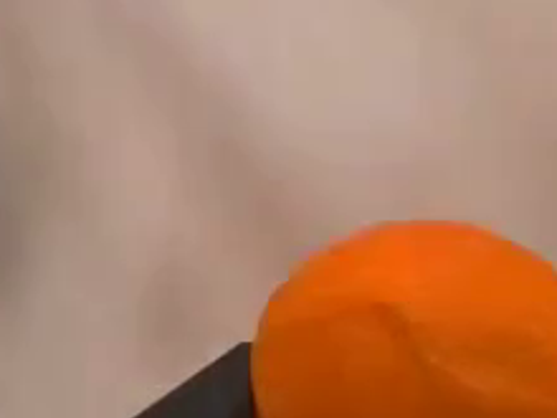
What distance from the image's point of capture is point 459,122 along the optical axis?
0.601ft

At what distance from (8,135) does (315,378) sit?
139 millimetres

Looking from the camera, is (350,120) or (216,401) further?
(350,120)

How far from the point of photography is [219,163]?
0.193 metres

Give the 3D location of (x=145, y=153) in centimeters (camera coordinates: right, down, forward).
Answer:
(-3.0, -1.3, 19.6)

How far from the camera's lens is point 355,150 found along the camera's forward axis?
187 mm

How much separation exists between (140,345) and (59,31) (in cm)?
7.6

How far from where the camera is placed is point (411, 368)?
0.271 ft

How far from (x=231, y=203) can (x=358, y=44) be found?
0.047 meters

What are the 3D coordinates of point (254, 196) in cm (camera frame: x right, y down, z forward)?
(-0.5, -0.3, 19.2)

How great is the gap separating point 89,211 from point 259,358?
0.117m

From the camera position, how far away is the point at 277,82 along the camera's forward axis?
0.626 ft

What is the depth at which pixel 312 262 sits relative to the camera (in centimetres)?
9.5

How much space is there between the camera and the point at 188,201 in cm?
19.4

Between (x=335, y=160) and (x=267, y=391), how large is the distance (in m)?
0.105

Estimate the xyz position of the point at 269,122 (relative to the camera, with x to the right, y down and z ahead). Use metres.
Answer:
(-0.001, -0.020, 0.191)

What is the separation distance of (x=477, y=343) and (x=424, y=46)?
0.375 feet

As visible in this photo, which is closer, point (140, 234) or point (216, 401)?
point (216, 401)

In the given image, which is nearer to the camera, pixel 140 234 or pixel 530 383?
pixel 530 383

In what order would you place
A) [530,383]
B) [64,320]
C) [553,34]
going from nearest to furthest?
1. [530,383]
2. [553,34]
3. [64,320]

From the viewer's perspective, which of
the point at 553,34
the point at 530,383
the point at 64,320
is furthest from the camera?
the point at 64,320

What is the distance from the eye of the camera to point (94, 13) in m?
0.199

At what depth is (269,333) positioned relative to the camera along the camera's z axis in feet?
0.299
